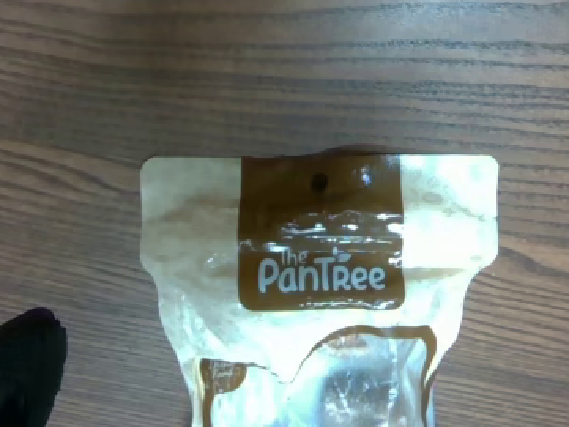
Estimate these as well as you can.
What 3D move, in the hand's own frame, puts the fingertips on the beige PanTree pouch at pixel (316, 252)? Left: 0.3 centimetres, down: 5.7 centimetres, forward: 10.3 centimetres.
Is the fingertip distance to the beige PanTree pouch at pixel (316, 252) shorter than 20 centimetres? Yes.
